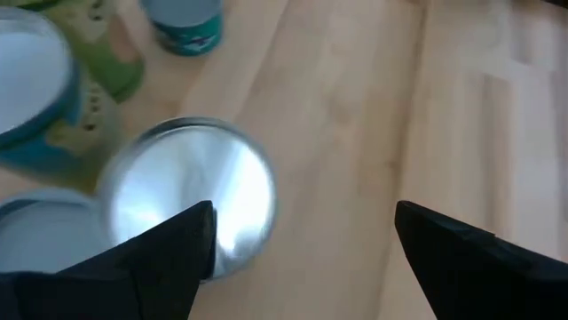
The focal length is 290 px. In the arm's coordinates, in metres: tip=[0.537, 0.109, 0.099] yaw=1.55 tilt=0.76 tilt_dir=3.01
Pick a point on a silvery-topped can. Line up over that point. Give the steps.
Silvery-topped can: at (185, 200)
Going straight down, the gripper lands at: (282, 243)
Gap right in the picture ≈ -0.046 m
Gap up in the picture ≈ 0.003 m
Picture right, in the arm's axes = (cos(yaw), sin(yaw)) = (cos(1.55), sin(1.55)) = (0.021, 1.000)
Picture up, in the arm's axes = (-sin(yaw), cos(yaw)) = (-1.000, 0.021)
Move = gap right × picture right + gap up × picture up = -0.046 × (0.021, 1.000) + 0.003 × (-1.000, 0.021) = (-0.004, -0.046) m
Goal = tip + move = (0.537, 0.109) + (-0.004, -0.046) = (0.533, 0.063) m
Distance to move = √((-0.004)² + (-0.046)²) = 0.046 m
Already lined up (within 0.02 m)? 0.046 ≥ 0.02, so no
